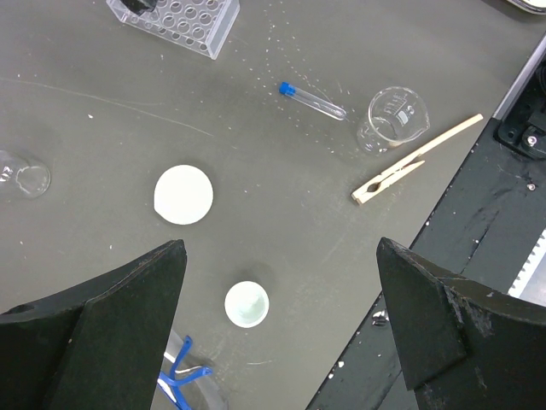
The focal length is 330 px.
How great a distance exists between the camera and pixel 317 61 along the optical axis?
15.95 inches

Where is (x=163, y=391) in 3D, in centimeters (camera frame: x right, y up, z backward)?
(-12.6, -20.5, -36.4)

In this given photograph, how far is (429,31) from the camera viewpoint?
16.03 inches

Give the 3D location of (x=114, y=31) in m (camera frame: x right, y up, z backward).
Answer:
(-0.204, 0.218, -0.413)

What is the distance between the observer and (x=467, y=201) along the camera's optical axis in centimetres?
38.2

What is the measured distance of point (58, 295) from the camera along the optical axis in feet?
0.283

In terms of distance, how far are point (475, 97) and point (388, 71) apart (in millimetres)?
109

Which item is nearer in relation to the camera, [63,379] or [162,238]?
[63,379]

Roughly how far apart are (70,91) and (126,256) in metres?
0.216

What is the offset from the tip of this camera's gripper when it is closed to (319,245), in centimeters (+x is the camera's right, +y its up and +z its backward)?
(4.7, -2.7, -23.3)

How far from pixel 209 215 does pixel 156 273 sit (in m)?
0.274

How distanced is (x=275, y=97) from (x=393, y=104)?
0.449 ft

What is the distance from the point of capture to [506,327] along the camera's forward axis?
0.063m

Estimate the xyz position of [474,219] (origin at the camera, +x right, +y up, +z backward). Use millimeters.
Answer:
(227, -16, -380)

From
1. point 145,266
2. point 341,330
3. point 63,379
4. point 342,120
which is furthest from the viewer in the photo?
point 342,120

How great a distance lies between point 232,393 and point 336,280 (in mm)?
170

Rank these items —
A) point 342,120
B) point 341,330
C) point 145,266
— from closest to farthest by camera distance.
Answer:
point 145,266 < point 341,330 < point 342,120

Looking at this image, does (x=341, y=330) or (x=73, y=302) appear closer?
(x=73, y=302)

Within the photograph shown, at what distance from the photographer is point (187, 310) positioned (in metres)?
0.377

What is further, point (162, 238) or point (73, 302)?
point (162, 238)

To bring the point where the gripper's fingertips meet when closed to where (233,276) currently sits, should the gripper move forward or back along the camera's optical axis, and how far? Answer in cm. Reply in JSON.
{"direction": "forward", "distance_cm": 23.1}

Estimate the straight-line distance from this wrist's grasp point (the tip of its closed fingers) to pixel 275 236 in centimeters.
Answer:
23.6

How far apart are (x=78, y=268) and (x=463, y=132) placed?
48.0 cm

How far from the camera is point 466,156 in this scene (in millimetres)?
391

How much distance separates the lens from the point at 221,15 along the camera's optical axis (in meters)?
0.378

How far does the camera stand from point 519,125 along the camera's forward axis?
38.2 centimetres

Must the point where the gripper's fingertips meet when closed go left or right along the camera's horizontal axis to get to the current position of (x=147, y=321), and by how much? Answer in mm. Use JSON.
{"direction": "left", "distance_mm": 44}
